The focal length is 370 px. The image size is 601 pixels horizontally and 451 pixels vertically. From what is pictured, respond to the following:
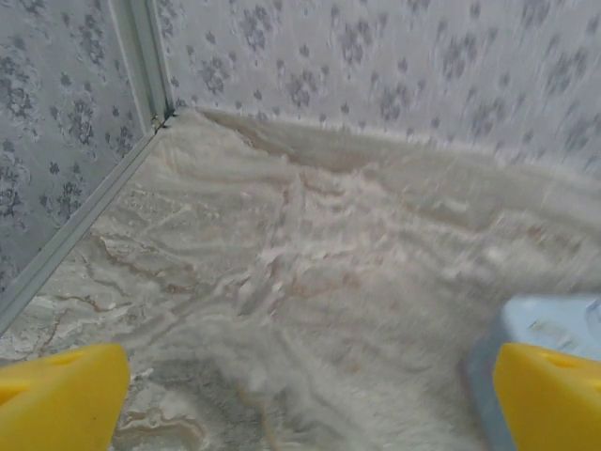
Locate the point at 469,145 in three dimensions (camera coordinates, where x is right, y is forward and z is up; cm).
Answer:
(21.0, 47.0, 10.4)

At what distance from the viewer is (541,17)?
1.217 ft

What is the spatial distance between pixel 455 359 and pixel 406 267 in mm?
85

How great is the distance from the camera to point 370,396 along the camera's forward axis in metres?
0.243

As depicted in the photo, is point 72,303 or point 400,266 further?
point 400,266

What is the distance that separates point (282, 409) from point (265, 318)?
0.216 ft

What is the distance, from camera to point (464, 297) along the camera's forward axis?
0.997 ft

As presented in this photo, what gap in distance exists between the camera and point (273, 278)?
0.998 ft

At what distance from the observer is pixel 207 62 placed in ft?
1.535

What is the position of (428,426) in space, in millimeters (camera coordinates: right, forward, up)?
(79, 233, -127)

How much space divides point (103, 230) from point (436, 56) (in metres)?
0.392

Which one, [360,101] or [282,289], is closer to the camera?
[282,289]

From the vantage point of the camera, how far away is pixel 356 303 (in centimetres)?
29.3

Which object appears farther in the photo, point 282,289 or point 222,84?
point 222,84

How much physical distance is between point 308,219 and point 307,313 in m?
0.103

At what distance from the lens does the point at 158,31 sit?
44.7 centimetres

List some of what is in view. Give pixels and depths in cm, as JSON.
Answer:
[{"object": "tin", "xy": [540, 324], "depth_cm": 20.2}]

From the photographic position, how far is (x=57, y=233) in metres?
0.374
